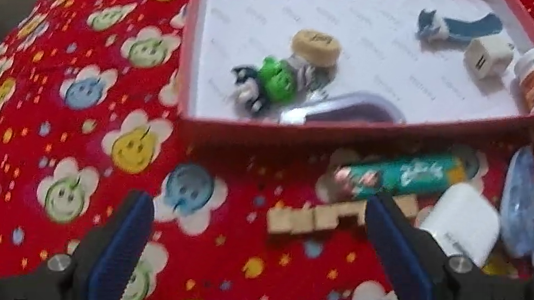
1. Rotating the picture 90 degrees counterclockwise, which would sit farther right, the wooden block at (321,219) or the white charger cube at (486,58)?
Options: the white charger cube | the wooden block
the wooden block
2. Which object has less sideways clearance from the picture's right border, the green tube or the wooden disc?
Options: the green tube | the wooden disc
the green tube
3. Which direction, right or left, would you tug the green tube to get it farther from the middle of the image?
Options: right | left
right
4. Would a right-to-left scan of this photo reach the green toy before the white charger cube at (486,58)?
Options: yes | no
no
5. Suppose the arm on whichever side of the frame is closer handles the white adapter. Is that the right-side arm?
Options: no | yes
yes
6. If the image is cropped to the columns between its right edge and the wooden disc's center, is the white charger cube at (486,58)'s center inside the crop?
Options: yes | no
yes
